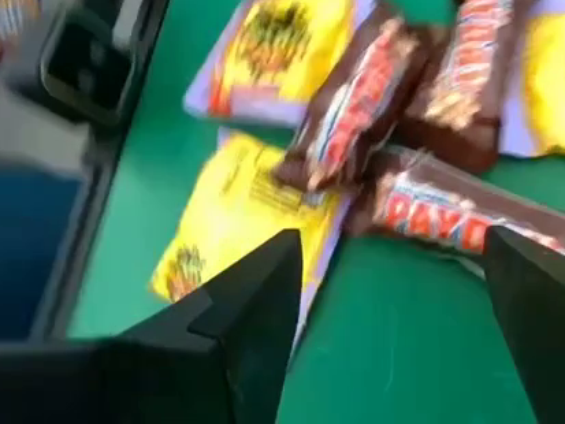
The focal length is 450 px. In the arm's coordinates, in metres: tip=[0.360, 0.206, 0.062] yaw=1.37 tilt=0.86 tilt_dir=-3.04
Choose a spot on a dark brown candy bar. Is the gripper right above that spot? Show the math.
Dark brown candy bar: pixel (427, 203)
Where the gripper would land: (432, 297)
Gap right in the picture ~ 0.005 m
Gap up in the picture ~ 0.026 m
Picture right, in the arm's axes = (cos(yaw), sin(yaw)) = (cos(1.37), sin(1.37)) = (0.199, 0.980)
Picture up, in the arm's axes = (-sin(yaw), cos(yaw)) = (-0.980, 0.199)
Move = gap right * picture right + gap up * picture up = 0.005 * (0.199, 0.980) + 0.026 * (-0.980, 0.199) = (-0.024, 0.010) m
New position = tip + move = (0.360, 0.206) + (-0.024, 0.010) = (0.336, 0.216) m
Distance to move = sqrt((-0.024)**2 + 0.010**2) = 0.026 m
Lined up (within 0.02 m)? 0.026 >= 0.02, so no
